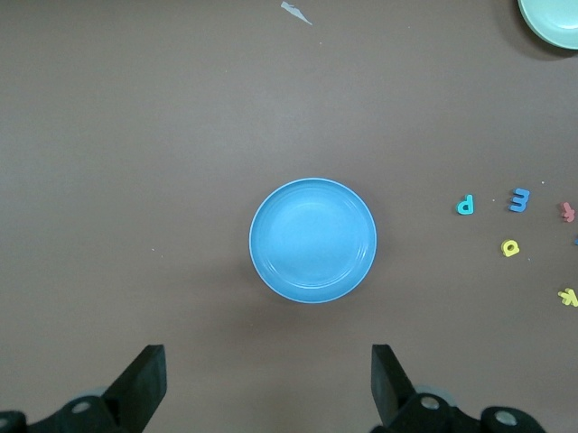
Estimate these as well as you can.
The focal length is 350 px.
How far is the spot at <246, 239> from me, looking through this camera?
565 mm
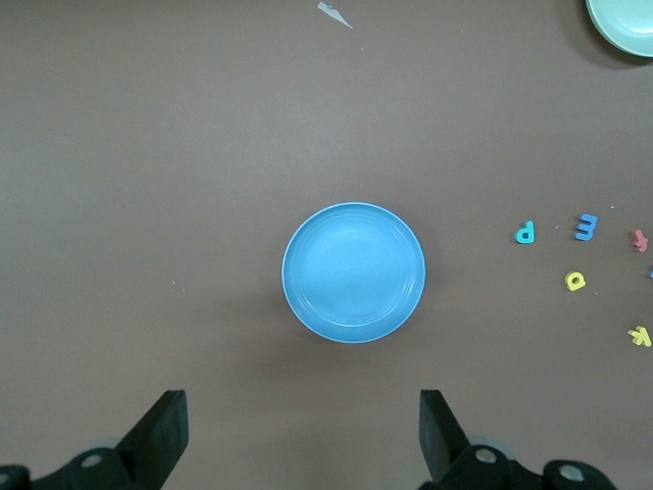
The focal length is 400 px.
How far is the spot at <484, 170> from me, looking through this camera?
556 mm
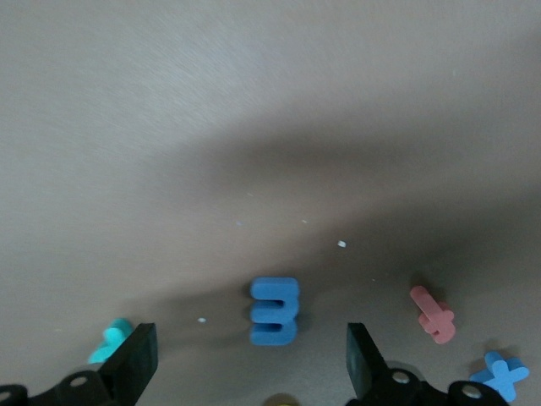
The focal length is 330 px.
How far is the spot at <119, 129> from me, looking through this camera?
153 mm
